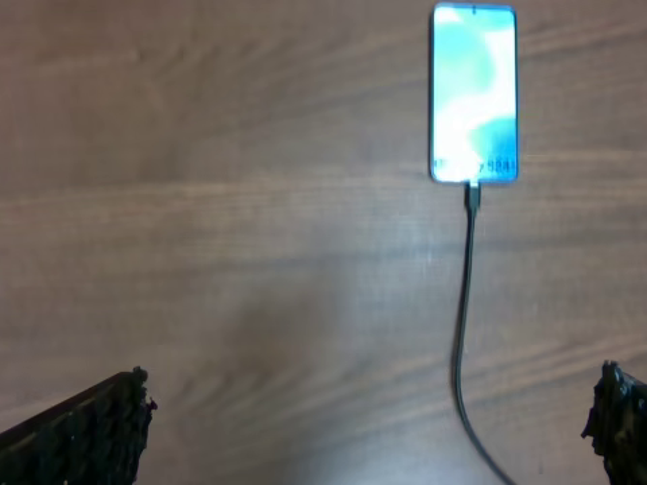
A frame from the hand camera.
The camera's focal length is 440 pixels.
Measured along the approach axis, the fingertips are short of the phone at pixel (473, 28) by 35.7 centimetres.
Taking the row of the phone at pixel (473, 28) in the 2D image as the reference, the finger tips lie below it.
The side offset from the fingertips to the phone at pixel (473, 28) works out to 10.3 centimetres to the right.
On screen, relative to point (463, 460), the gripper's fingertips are higher.
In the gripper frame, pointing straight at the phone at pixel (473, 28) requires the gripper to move up.
